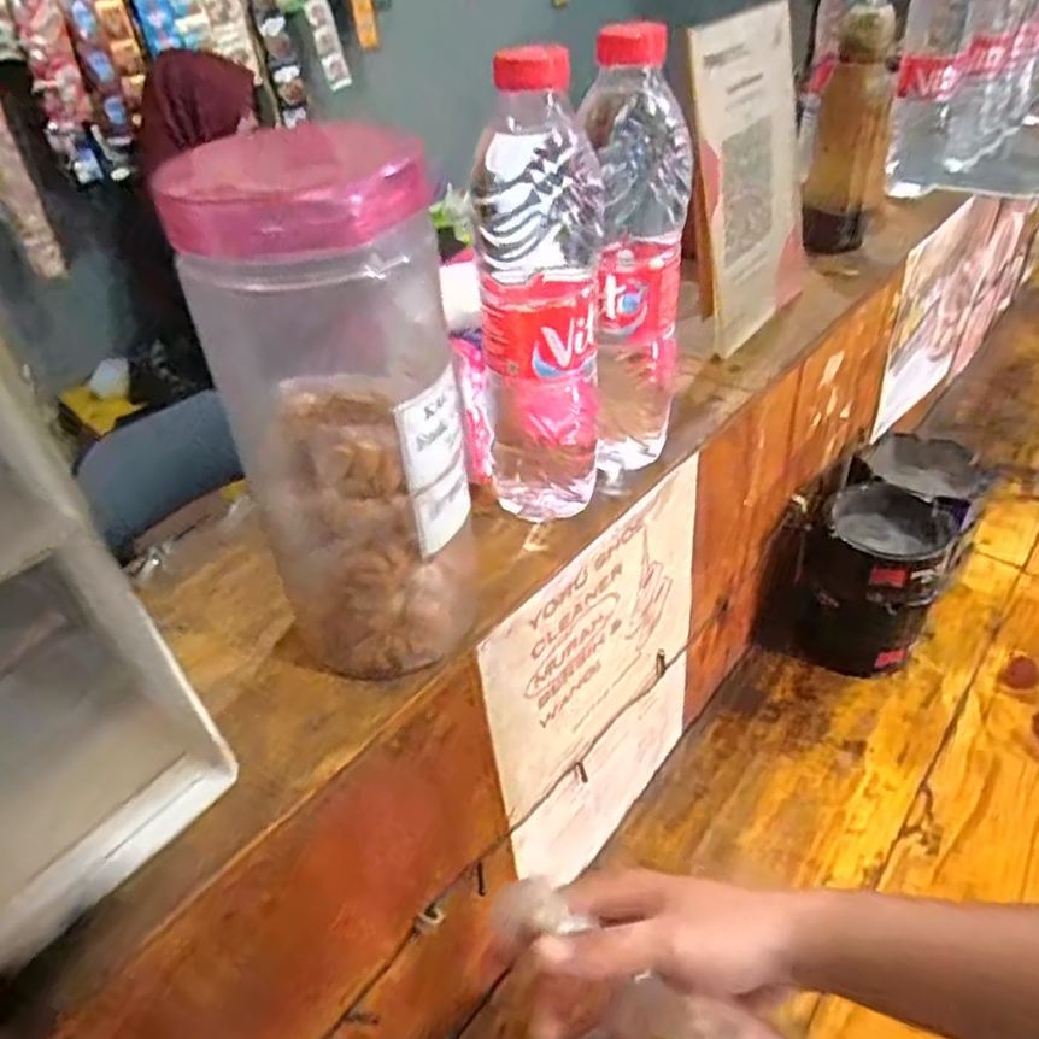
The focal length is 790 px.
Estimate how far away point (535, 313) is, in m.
0.37
